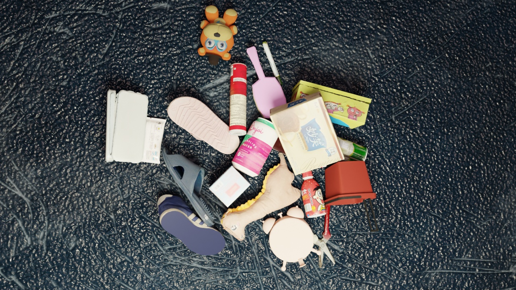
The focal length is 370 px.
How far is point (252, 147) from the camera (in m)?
1.06
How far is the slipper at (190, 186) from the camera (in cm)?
106.2
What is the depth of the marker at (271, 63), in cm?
116.5
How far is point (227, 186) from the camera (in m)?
1.04
